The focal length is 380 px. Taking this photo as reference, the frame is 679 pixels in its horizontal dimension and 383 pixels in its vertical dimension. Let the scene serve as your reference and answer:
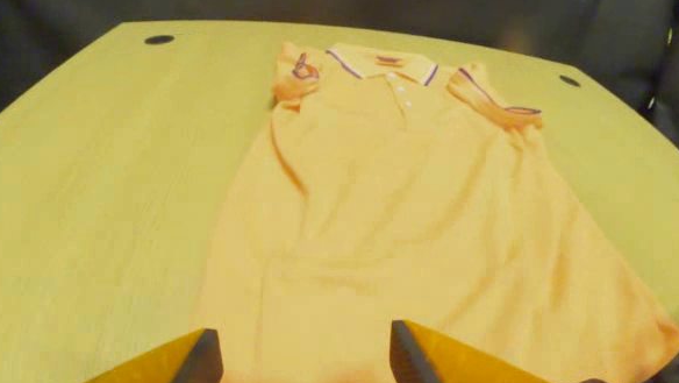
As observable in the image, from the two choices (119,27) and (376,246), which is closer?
(376,246)

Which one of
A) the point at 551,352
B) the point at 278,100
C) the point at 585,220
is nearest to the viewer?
the point at 551,352

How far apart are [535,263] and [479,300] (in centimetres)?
7.3

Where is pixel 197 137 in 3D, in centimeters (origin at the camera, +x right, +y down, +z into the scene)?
(-15.3, -6.4, 37.5)

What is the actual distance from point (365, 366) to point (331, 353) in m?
0.023

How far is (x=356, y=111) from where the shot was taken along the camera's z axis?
0.452 metres

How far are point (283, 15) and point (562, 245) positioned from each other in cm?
78.1

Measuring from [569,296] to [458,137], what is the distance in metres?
0.249

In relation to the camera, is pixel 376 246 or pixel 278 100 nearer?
pixel 376 246

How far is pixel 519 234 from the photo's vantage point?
0.310 metres

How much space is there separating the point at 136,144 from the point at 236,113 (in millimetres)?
128

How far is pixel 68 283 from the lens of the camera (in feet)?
0.706

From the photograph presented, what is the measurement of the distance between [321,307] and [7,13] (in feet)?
3.700

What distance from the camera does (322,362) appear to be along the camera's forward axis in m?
0.209

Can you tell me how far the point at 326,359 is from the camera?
0.212 m

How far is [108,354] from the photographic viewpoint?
18.4 cm

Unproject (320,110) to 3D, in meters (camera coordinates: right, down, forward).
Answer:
(-0.022, -0.109, 0.431)

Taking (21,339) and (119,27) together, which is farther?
(119,27)

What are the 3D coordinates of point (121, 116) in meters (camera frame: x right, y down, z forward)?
(-0.266, -0.101, 0.391)

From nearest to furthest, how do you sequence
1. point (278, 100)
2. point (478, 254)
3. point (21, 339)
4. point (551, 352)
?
point (21, 339)
point (551, 352)
point (478, 254)
point (278, 100)

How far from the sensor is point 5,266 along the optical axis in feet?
0.679

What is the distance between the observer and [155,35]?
63.2cm

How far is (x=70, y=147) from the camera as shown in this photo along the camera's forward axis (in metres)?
0.334
